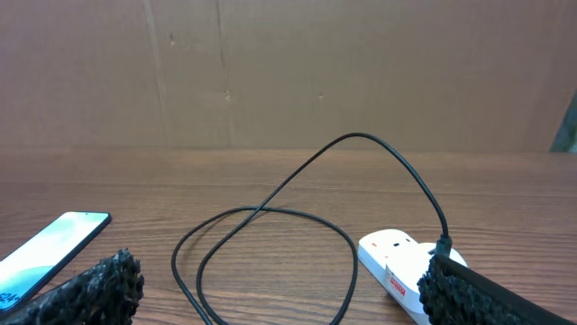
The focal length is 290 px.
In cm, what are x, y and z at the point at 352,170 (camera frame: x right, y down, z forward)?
(12.3, 1.7, 54.3)

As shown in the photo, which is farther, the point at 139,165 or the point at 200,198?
the point at 139,165

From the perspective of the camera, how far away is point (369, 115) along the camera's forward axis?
59.4 cm

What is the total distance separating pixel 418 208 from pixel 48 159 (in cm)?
73.4

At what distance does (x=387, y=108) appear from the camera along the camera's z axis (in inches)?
23.05

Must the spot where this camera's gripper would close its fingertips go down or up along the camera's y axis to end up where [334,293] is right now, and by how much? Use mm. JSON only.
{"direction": "down", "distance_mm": 101}

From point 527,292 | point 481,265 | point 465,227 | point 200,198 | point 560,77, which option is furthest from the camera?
point 560,77

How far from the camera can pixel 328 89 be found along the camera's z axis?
580 mm

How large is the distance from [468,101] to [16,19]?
35.57 inches

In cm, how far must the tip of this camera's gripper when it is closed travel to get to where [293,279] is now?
24.2

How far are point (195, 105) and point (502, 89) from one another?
60.8 centimetres

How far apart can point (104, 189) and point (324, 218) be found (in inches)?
14.99

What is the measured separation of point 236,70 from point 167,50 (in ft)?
0.469

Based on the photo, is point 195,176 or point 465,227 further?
point 195,176

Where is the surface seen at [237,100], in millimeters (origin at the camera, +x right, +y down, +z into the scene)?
(-100, -125, 606)

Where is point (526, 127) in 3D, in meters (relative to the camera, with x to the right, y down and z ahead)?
(0.479, -0.067, 0.577)

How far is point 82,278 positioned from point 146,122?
0.637 m

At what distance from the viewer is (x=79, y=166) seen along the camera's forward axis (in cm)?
58.4

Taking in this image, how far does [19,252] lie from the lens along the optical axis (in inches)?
14.01

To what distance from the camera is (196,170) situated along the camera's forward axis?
0.558 meters

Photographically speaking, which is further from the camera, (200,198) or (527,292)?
(200,198)

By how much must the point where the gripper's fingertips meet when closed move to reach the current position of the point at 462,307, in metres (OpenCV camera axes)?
(0.047, 0.004, -0.018)

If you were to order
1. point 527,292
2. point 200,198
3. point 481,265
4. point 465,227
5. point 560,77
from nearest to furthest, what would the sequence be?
point 527,292
point 481,265
point 465,227
point 200,198
point 560,77

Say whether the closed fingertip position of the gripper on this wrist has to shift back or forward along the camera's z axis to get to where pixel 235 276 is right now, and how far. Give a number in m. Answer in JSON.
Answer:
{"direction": "forward", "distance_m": 0.229}

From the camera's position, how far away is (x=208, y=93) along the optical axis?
60.5cm

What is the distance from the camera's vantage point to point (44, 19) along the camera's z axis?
22.49 inches

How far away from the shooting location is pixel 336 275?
0.321m
